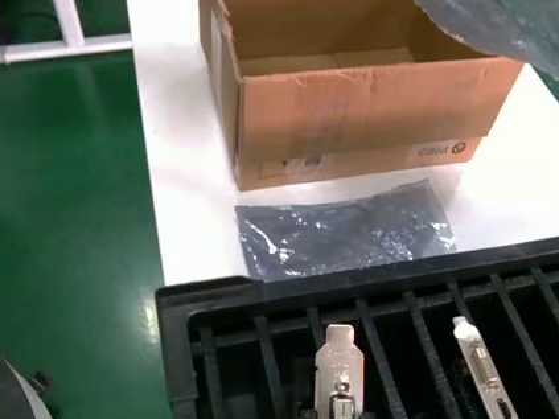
Which is closer to the camera if you compare point (21, 287) and point (340, 95)? -> point (340, 95)
Find the depth of point (523, 173). (Unit: inches) -> approx. 25.9 in
Between point (7, 50) and point (20, 415), how far is it, in inches? -> approx. 52.1 in
